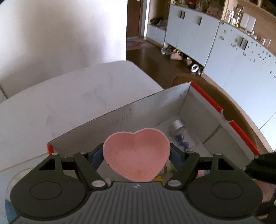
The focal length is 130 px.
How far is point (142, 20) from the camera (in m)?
2.251
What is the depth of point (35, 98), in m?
0.331
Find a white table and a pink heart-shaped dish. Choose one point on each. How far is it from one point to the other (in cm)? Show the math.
White table: at (69, 96), depth ≈ 34.2 cm
Pink heart-shaped dish: at (137, 156), depth ≈ 13.8 cm
Gap in the image plane ≈ 22.2 cm
Depth gap = 34.2 - 13.8 = 20.4 cm
Total distance = sqrt(gap in the image plane^2 + depth gap^2) = sqrt(22.2^2 + 20.4^2) = 30.1 cm
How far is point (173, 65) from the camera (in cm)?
195.9
